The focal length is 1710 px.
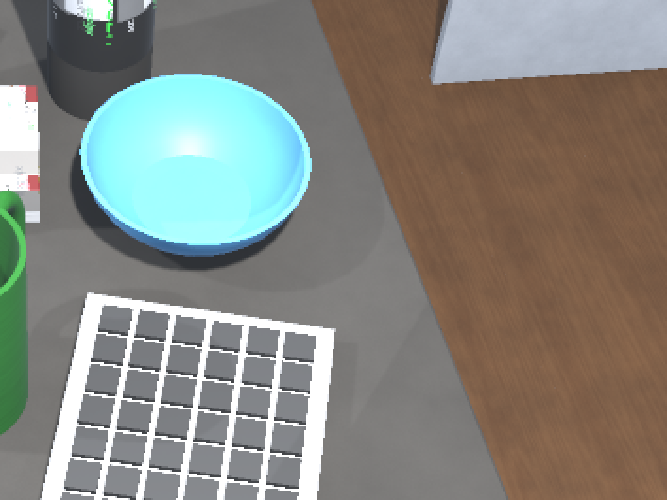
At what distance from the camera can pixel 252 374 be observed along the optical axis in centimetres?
85.8

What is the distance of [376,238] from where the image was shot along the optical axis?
0.949 metres

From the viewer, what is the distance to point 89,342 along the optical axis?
0.861 metres

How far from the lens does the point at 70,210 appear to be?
3.062ft

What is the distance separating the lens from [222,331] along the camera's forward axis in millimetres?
873
